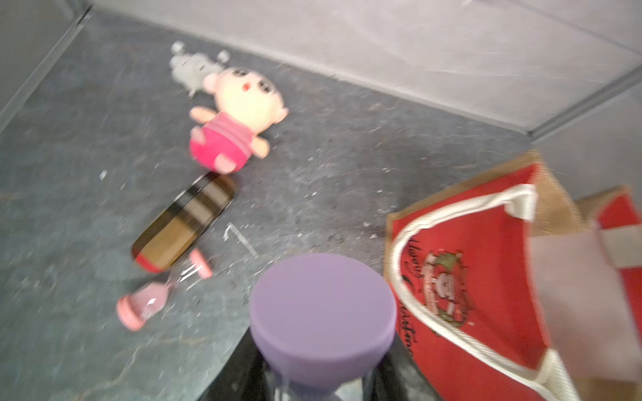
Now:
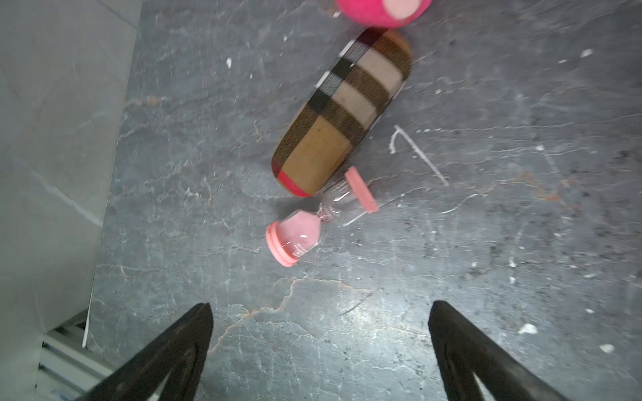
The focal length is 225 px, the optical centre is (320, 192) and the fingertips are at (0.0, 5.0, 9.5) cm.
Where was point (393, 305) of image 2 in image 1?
[221, 346]
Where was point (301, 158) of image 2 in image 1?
[157, 245]
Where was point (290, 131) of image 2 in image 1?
[150, 226]
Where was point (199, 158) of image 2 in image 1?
[48, 249]
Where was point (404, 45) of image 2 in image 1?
[231, 182]
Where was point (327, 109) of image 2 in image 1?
[179, 214]
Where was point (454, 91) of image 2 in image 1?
[260, 206]
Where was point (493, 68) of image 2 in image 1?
[278, 196]
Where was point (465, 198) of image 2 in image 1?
[267, 264]
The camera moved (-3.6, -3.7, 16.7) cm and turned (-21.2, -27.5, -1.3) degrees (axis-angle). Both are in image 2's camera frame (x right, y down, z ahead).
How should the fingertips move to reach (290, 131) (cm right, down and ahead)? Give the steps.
In image 1: (150, 226)
Lens distortion: small
Corrected for the turn = (150, 226) rotated by (21.2, 27.5, 1.3) degrees = (282, 140)
Disparity in y = 140 - 131 = 9 px, too small to triangulate
Estimated depth ≈ 21.0 cm
Right of the camera ≈ -2.8 cm
Down from the camera ≈ -5.4 cm
Offset = (right, down, depth) - fingertips = (-2.8, -5.4, 21.0) - (0.0, 5.0, 9.5) = (-2.8, -10.4, 11.5) cm
Is that point where the fingertips would close? no
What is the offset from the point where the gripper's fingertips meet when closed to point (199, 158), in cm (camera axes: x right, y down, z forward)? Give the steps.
In image 1: (48, 249)
Lens distortion: small
Corrected for the turn = (48, 249) rotated by (21.2, 27.5, 1.3) degrees = (227, 155)
Disparity in x = 227 - 199 = 28 px
Pixels from centre = 227 - 320 = -93 px
Depth = (focal length * move right - pixels from centre * move ahead) / disparity = (225 * (-3.6) - (-93) * 16.7) / 28 = (-810 - (-1553.1)) / 28 = 743.1 / 28 = 26.5 cm
Right of the camera ≈ -14.4 cm
Down from the camera ≈ -3.7 cm
Offset = (right, down, depth) - fingertips = (-14.4, -3.7, 26.5) - (0.0, 5.0, 9.5) = (-14.4, -8.7, 17.0) cm
Is that point where the fingertips would close? no
